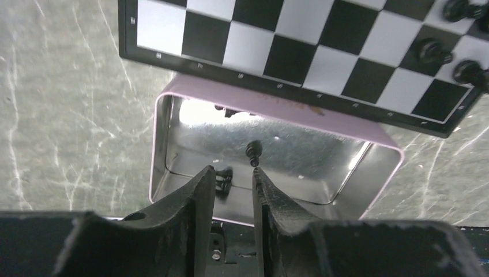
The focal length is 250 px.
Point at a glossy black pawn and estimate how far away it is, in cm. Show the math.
Location: (432, 53)
Edge pixels: (418, 50), (450, 51)
Apparent span = sqrt((450 - 418)**2 + (51 - 50)**2) = 32 px
True span ~ 2.1 cm
Depth = focal length * true span / apparent span = 250 * 2.1 / 32 = 16.4 cm
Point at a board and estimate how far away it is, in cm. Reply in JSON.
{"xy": [321, 53], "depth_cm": 18.2}
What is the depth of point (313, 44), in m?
0.18
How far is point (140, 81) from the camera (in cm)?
21.5
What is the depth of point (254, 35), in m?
0.18
